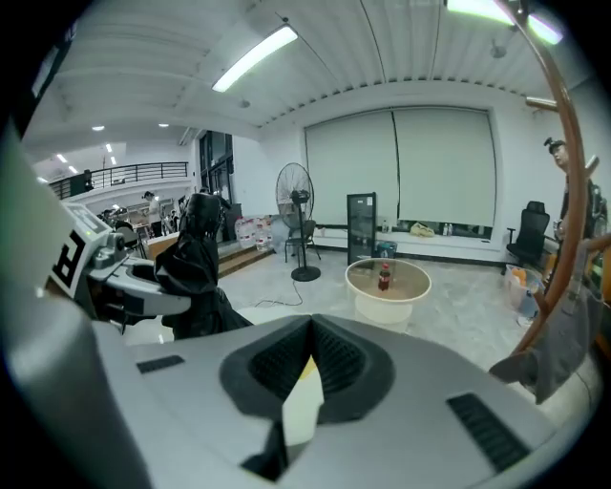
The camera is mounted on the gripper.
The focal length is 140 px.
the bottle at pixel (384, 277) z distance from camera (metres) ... 0.8
